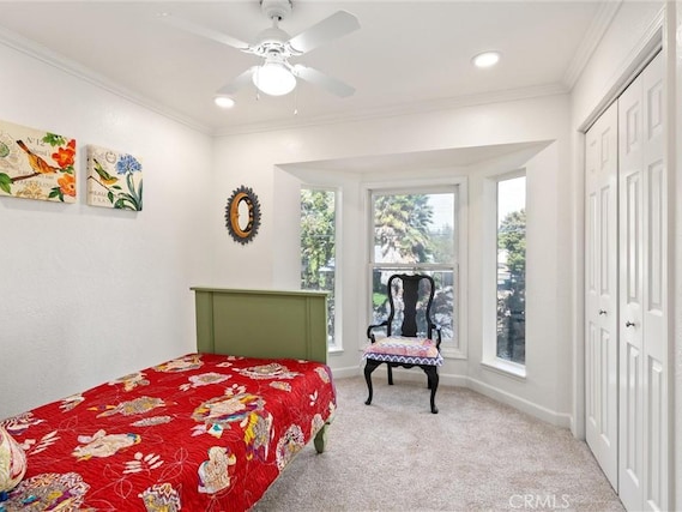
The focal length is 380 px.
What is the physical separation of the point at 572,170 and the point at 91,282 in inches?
136

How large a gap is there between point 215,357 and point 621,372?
2392 mm

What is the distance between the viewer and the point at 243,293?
108 inches

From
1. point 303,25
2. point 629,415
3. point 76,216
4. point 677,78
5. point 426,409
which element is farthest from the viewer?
point 426,409

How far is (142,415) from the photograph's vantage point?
66.6 inches

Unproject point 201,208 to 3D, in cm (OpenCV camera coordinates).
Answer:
(-136, -47, 374)

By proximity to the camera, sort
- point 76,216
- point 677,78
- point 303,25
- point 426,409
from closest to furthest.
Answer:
point 677,78
point 303,25
point 76,216
point 426,409

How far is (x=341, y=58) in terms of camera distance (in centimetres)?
245

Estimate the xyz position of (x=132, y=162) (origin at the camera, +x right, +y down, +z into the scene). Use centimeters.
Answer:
(-161, -72, 296)

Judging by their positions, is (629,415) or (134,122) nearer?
(629,415)

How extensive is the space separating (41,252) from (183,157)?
1508mm

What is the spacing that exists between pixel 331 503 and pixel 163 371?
4.06ft

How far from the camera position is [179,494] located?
1.23m

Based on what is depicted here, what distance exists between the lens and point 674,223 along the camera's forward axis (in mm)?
1337

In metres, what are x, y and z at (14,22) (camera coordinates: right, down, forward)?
(-1.78, -1.27, 2.09)

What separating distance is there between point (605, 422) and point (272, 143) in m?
3.33

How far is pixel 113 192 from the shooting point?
2.80 metres

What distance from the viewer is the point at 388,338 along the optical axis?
3503 millimetres

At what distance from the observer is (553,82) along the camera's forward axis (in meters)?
2.75

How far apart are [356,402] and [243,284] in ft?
5.07

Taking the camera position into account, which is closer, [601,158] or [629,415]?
[629,415]

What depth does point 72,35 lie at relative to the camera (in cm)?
223

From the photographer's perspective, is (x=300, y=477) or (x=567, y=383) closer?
(x=300, y=477)
